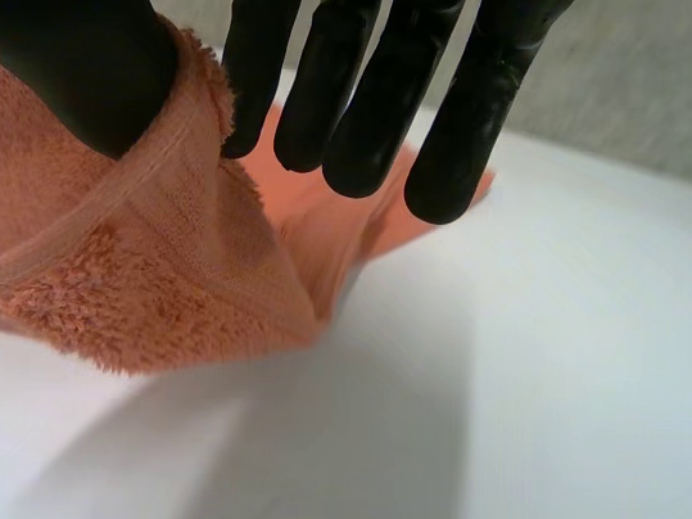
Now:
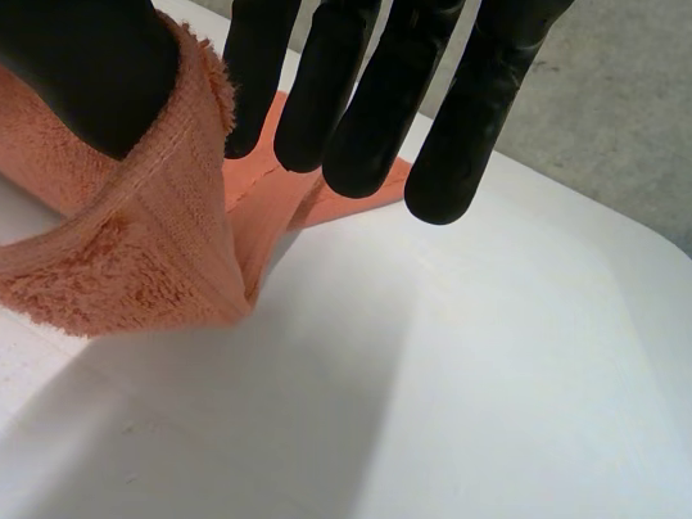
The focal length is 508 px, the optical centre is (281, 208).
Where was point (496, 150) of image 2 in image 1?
[543, 142]
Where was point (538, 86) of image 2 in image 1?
[577, 70]
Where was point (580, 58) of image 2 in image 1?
[617, 34]
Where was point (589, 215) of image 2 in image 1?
[658, 192]
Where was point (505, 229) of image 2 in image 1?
[574, 222]
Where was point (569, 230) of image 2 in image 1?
[641, 212]
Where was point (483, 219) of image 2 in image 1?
[549, 215]
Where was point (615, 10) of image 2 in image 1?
out of view
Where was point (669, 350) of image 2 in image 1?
out of view
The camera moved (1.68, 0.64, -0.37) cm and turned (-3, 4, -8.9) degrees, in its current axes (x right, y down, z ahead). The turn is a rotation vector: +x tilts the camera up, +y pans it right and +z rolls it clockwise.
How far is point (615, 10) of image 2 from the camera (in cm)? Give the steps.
In image 1: out of view, so can't triangulate
Depth ≈ 52.2 cm
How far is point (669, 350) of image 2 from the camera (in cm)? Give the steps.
In image 1: out of view, so can't triangulate
Depth ≈ 38.6 cm
